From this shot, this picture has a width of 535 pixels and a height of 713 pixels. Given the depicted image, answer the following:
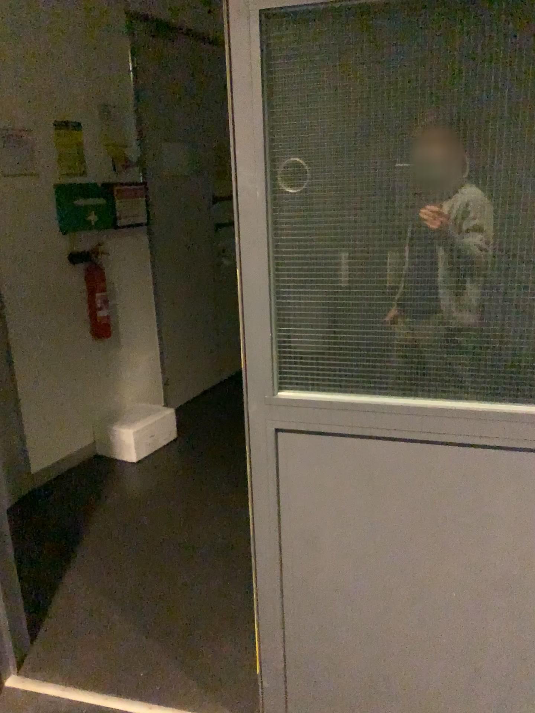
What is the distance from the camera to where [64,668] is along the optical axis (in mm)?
1959

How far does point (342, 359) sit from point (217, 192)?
135 inches

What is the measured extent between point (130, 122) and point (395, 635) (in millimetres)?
3132

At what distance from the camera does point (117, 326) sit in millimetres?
3641

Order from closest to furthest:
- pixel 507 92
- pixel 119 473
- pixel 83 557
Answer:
pixel 507 92
pixel 83 557
pixel 119 473

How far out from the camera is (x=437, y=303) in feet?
4.11

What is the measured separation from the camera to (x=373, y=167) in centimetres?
121

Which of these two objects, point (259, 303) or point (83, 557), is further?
point (83, 557)

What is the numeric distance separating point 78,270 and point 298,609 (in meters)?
2.33

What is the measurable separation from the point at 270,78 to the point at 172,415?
10.1 feet

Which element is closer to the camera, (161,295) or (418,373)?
(418,373)

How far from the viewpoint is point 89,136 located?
3.26 m

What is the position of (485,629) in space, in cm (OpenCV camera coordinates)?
(52, 67, 141)

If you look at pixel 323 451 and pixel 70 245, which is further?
pixel 70 245

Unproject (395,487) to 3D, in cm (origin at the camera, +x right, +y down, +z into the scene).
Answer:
(30, 32, 137)

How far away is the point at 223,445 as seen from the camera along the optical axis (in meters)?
3.59

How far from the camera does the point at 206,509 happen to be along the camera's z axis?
2.88 m

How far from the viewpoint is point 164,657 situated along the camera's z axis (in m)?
1.99

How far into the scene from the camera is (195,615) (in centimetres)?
217

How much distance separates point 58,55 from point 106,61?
1.14ft

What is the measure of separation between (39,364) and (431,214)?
8.02ft

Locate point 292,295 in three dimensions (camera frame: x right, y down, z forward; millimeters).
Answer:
(59, -119, 1328)

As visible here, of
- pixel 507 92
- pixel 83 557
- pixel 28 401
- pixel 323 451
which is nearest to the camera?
pixel 507 92
